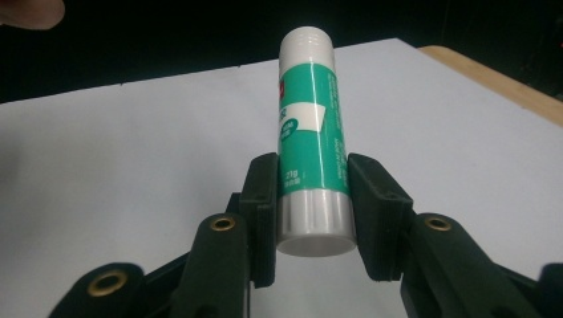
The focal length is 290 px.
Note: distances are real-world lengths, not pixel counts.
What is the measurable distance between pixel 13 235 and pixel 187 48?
2.200ft

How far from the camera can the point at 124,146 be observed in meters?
0.23

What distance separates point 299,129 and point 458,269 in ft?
0.17

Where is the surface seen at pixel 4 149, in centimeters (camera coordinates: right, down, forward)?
(-21.5, -0.8, 22.2)

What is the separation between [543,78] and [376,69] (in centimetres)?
182.5

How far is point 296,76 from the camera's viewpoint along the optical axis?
9.7cm

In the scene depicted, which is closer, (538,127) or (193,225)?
(193,225)

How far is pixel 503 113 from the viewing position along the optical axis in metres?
0.30

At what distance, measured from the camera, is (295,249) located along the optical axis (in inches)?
3.12

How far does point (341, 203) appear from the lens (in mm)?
76

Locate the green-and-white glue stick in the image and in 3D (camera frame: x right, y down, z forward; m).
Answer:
[310,133], at (0.008, -0.008, 0.084)

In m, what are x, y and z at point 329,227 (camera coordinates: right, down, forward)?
(0.012, 0.017, 0.071)

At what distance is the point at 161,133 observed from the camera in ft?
0.81

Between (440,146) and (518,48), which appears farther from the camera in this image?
(518,48)

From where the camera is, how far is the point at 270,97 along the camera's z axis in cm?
29.6

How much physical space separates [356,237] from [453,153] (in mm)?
214

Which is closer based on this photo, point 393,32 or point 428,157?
point 428,157

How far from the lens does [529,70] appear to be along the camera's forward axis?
140.8 centimetres
